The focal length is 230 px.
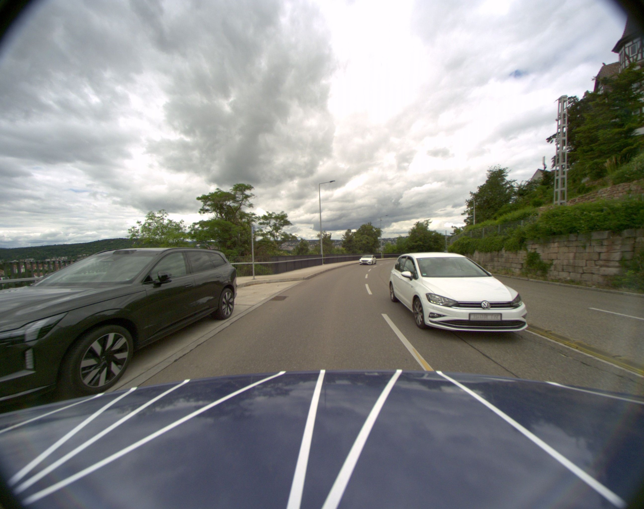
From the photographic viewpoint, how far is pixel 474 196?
3995cm

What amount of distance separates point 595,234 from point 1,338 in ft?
52.4

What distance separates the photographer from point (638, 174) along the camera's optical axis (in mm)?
11256

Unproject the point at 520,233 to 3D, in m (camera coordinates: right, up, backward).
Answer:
(11.88, 1.40, -13.63)

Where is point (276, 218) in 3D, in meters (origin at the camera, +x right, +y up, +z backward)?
(-5.87, 4.85, -28.58)

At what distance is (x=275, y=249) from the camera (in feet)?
82.2

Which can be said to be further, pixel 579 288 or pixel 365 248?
pixel 365 248

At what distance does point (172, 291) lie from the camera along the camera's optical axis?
12.5ft

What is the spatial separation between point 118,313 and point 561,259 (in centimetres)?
1635

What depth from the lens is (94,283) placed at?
4240mm

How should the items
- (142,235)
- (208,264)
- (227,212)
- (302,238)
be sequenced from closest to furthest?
(208,264) < (142,235) < (227,212) < (302,238)

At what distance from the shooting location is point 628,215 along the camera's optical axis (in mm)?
8451

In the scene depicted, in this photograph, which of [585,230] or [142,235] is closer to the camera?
[585,230]

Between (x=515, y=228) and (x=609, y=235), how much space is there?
6.61 metres

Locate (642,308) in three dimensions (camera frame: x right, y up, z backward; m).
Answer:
(9.20, -1.48, -6.51)

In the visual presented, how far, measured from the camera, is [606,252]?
8993 millimetres

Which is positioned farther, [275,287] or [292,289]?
[275,287]

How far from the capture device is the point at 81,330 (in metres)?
2.42

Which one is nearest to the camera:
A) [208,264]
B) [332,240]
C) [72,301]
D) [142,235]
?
[72,301]

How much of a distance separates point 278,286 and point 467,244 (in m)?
19.1

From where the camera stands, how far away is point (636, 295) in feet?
25.6

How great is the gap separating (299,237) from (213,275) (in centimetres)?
2490

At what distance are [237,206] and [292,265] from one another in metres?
12.5
